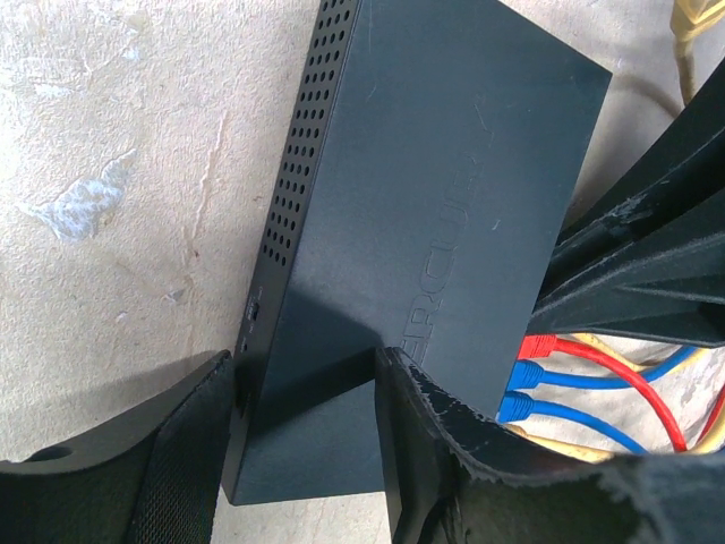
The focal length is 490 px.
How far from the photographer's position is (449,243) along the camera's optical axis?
0.153 metres

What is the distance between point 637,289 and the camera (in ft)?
0.583

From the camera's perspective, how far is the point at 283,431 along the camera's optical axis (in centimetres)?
14.0

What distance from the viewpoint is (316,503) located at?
0.188 metres

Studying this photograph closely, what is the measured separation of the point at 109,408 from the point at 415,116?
121 millimetres

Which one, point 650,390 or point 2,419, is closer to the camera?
point 2,419

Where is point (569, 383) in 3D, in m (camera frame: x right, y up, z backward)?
(0.096, -0.052, -0.230)

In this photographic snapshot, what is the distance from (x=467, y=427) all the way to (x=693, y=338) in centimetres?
14.9

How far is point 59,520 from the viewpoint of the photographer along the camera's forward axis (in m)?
0.046

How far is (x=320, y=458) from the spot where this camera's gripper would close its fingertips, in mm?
32

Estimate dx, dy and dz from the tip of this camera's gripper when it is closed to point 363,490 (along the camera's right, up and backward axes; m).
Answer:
(0.015, -0.048, -0.015)

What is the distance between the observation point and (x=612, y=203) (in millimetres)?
183

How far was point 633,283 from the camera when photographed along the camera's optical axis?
178 mm

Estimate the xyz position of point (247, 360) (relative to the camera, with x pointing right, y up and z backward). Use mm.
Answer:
(-34, -26, -141)

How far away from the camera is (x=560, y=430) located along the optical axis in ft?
0.849

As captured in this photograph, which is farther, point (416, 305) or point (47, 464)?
point (416, 305)

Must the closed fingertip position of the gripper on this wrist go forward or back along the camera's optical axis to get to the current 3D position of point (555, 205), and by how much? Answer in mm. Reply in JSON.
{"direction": "forward", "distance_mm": 24}

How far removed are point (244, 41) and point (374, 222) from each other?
6.1cm

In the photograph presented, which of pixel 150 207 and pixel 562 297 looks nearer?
pixel 150 207

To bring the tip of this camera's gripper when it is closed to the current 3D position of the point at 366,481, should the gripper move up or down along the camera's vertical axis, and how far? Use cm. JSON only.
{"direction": "down", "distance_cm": 4.4}

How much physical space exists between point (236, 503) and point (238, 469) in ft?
0.036

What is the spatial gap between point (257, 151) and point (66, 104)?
1.95 inches

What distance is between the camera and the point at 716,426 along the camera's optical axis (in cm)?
33.6

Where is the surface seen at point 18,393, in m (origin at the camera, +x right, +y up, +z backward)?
(-0.092, -0.033, -0.124)

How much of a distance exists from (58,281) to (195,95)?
2.39 inches

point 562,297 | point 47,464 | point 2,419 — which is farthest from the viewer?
point 562,297

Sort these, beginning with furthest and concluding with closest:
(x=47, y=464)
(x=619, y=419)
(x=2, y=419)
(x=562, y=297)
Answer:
(x=619, y=419), (x=562, y=297), (x=2, y=419), (x=47, y=464)
